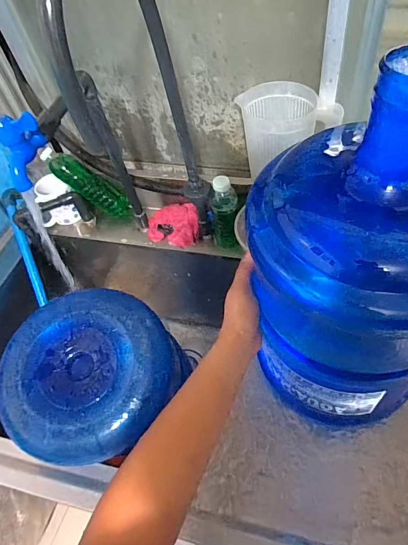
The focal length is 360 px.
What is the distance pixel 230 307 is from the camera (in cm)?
42.3

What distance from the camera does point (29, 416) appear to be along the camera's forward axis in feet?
1.775

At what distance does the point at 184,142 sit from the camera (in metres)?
0.618

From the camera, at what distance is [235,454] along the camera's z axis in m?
0.558

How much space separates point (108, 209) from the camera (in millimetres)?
879

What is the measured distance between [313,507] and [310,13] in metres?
0.768

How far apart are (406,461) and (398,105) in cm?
49.9

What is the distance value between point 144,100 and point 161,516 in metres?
0.798

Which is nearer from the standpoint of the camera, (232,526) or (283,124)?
(232,526)

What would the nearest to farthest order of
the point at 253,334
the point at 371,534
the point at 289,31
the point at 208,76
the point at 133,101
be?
1. the point at 253,334
2. the point at 371,534
3. the point at 289,31
4. the point at 208,76
5. the point at 133,101

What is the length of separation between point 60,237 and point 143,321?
0.469 metres

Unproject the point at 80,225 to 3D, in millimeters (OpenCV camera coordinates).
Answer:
(-304, -118, 927)

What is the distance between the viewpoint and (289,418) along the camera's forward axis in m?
0.569

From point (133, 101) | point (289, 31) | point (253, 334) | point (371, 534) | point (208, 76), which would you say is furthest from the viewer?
point (133, 101)

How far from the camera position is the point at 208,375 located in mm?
389

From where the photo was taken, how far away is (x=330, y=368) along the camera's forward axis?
41.4 cm

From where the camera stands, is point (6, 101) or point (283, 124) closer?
point (283, 124)

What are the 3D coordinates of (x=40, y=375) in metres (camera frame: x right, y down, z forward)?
(-0.238, 0.151, 0.561)

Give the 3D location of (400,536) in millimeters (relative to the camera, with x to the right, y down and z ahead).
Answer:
(259, 344, 468)

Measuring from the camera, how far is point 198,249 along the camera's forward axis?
841mm

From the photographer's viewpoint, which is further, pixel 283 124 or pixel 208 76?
pixel 208 76

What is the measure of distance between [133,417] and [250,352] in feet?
0.712

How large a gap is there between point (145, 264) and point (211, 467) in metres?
0.884
